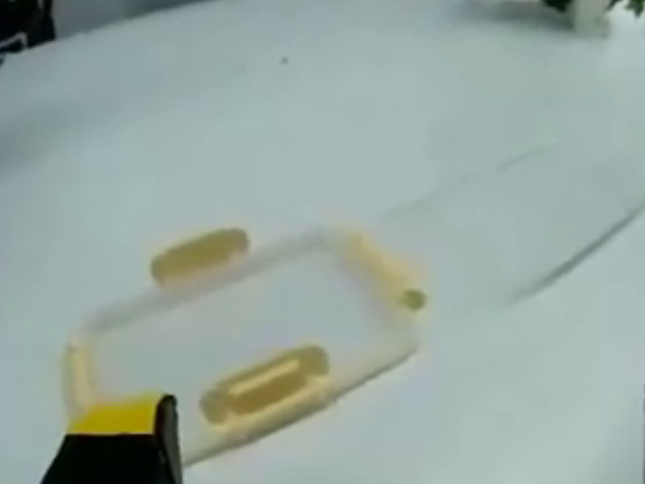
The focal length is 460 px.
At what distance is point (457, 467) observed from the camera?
180mm

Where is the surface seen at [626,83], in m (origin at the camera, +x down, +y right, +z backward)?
(-0.205, 0.398, -0.488)

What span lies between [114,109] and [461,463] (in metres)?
0.521

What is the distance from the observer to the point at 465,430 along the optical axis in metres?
0.193

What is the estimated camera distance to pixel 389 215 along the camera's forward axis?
12.52 inches

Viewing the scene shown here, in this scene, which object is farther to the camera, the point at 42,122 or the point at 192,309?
the point at 42,122

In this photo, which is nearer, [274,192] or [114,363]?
[114,363]

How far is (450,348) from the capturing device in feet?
0.753

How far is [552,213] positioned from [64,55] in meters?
0.907

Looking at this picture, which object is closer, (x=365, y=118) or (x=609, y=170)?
(x=609, y=170)

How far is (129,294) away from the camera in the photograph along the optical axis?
278 mm

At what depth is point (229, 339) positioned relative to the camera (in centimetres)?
24.7

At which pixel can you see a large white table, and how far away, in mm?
(357, 159), 376 mm

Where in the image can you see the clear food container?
[248, 344]

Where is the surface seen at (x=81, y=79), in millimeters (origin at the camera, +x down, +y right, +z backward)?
(-235, -392, -625)

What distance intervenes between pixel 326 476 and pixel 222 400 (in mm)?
55

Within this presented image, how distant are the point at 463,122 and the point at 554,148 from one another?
0.092 metres

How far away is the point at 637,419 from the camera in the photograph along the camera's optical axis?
17.6cm

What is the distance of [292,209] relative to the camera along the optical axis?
333 mm
